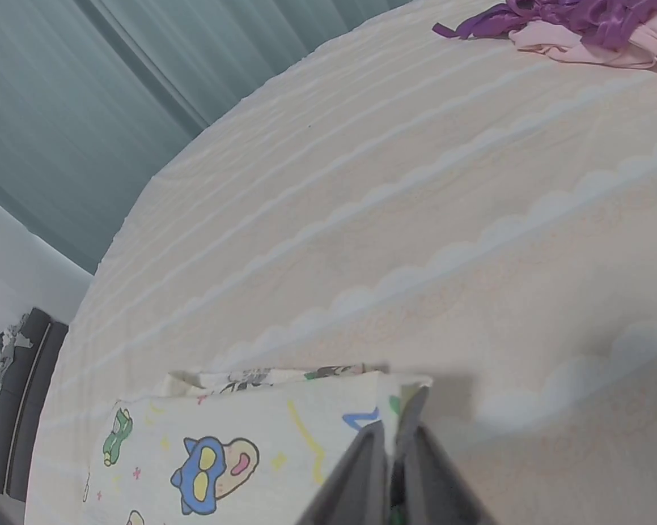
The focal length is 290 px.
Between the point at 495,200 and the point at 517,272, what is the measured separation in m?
0.048

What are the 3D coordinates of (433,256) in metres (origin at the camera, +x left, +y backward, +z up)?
(-0.054, -0.144, 0.003)

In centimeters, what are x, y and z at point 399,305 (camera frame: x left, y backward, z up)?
(-3.4, -13.9, -2.1)

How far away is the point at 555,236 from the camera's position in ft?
0.357

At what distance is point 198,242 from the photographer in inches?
13.98

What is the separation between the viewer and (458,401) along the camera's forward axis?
99 millimetres

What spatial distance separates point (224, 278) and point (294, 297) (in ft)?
0.334

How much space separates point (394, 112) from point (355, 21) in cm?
119.5

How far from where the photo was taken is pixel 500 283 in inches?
4.49

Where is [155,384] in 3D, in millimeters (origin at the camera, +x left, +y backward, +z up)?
(159, -238, -106)

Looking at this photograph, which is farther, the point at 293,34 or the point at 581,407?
the point at 293,34

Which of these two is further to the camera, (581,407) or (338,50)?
(338,50)

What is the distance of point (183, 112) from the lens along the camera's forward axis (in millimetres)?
1315

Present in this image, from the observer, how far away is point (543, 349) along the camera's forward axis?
8.9 cm

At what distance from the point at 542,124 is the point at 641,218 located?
96 mm

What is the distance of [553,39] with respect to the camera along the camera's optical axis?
179 mm

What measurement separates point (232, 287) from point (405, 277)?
0.503 feet

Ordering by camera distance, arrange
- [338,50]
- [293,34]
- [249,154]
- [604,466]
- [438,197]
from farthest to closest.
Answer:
[293,34], [338,50], [249,154], [438,197], [604,466]

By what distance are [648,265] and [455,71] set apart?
0.273 metres

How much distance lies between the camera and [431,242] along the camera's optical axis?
0.149 meters

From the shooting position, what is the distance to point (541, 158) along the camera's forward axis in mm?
136

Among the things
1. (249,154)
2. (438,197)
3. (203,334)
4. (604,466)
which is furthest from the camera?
(249,154)

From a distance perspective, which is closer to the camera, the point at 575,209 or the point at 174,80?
the point at 575,209
